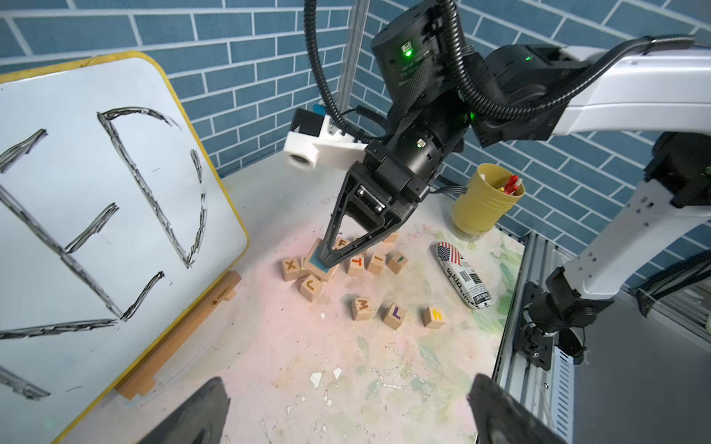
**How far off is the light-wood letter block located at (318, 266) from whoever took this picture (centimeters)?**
23.1

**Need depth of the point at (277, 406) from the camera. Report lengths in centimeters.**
35.8

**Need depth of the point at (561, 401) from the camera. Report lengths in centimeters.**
45.4

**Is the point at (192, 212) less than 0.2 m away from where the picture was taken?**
no

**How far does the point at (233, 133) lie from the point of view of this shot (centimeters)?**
59.4

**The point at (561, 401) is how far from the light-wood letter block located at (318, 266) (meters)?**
0.539

